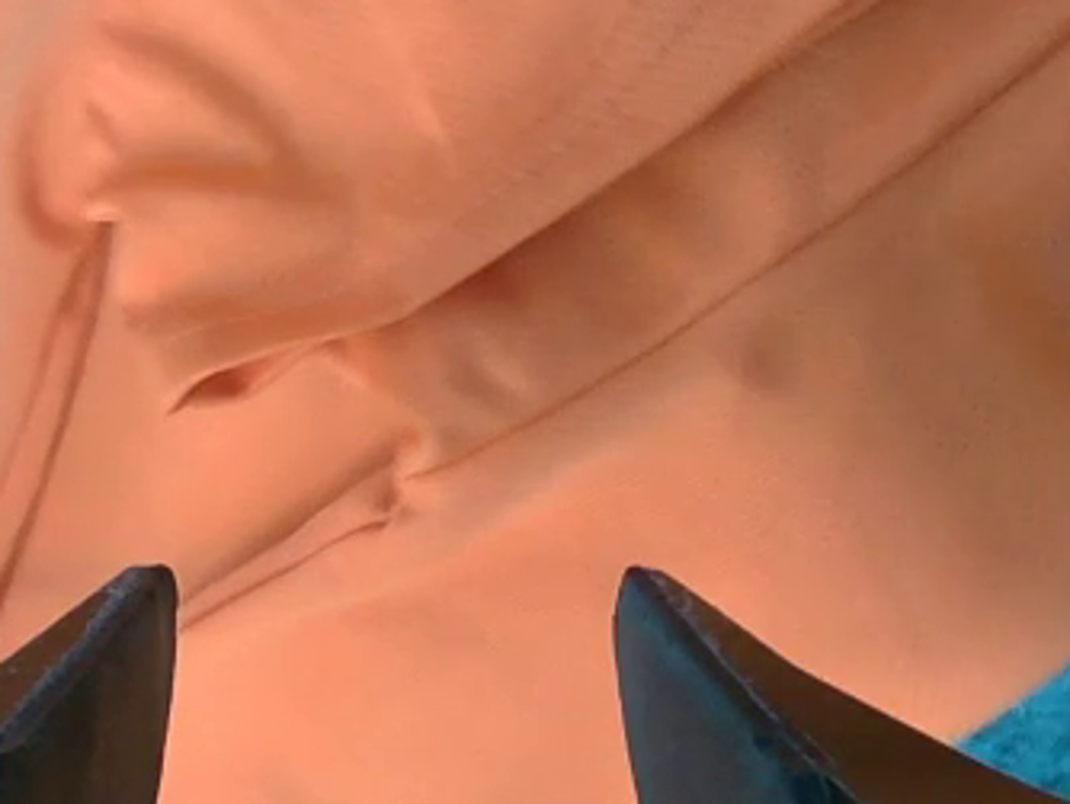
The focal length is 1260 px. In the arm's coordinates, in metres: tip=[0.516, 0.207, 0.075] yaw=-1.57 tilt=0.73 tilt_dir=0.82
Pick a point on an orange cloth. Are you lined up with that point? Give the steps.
Orange cloth: at (440, 132)
Spot straight below the gripper: (560, 462)
Gap right in the picture ≈ -0.017 m
Gap up in the picture ≈ 0.047 m
Picture right, in the arm's axes = (cos(yaw), sin(yaw)) = (cos(-1.57), sin(-1.57)) = (0.001, -1.000)
Picture up, in the arm's axes = (-sin(yaw), cos(yaw)) = (1.000, 0.001)
Move = gap right · picture right + gap up · picture up = -0.017 · (0.001, -1.000) + 0.047 · (1.000, 0.001) = (0.047, 0.017) m
New position = tip + move = (0.516, 0.207) + (0.047, 0.017) = (0.563, 0.224) m
Distance to move = √(0.047² + 0.017²) = 0.050 m
Lined up (within 0.02 m)? 0.050 ≥ 0.02, so no
